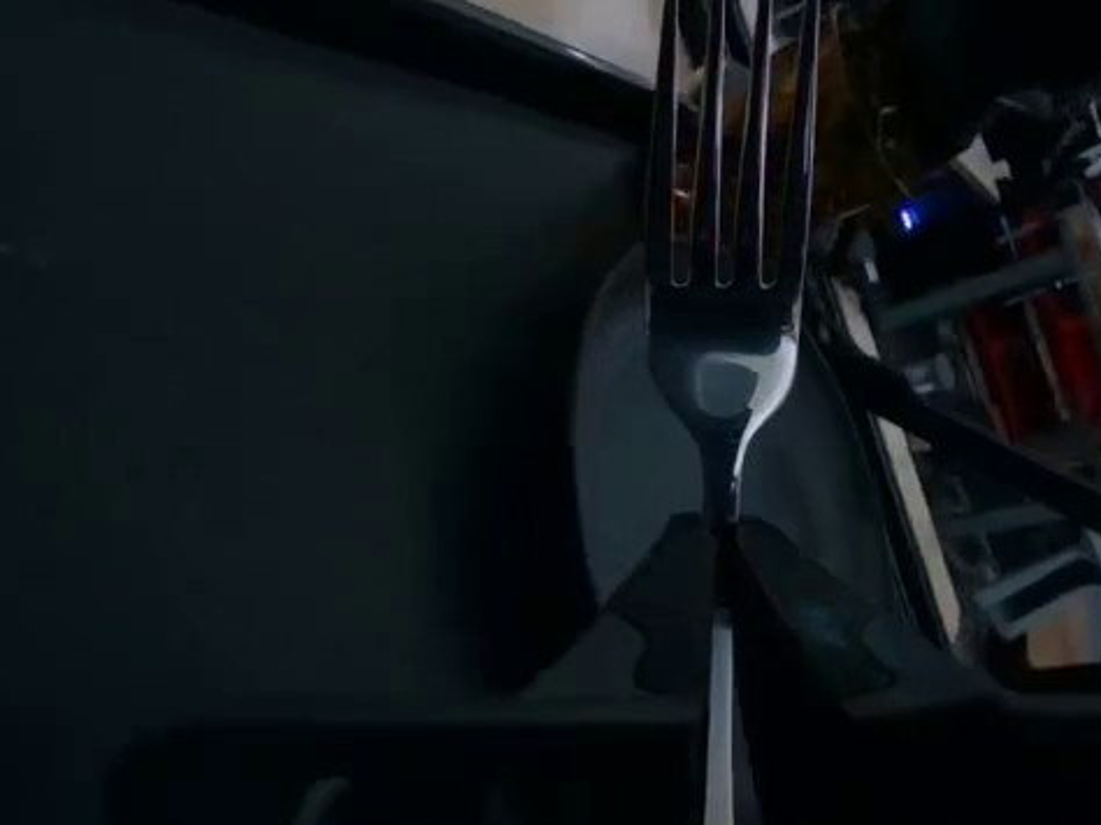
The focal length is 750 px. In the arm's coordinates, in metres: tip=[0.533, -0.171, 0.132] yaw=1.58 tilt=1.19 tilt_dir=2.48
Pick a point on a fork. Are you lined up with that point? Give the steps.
Fork: pixel (725, 291)
Going straight down, the gripper lands at: (261, 641)
Error right in the image ≈ -0.013 m (as if seen from straight overhead; perspective puts the point's pixel right of the landing spot)
Error up in the image ≈ 0.035 m
Image right, in the arm's axes = (cos(yaw), sin(yaw)) = (cos(1.58), sin(1.58)) = (-0.009, 1.000)
Image up, in the arm's axes = (-sin(yaw), cos(yaw)) = (-1.000, -0.009)
Move = error right · image right + error up · image up = -0.013 · (-0.009, 1.000) + 0.035 · (-1.000, -0.009) = (-0.035, -0.013) m
New position = tip + move = (0.533, -0.171) + (-0.035, -0.013) = (0.498, -0.184) m
Distance to move = √((-0.035)² + (-0.013)²) = 0.037 m
Lined up (within 0.02 m)? 0.037 ≥ 0.02, so no
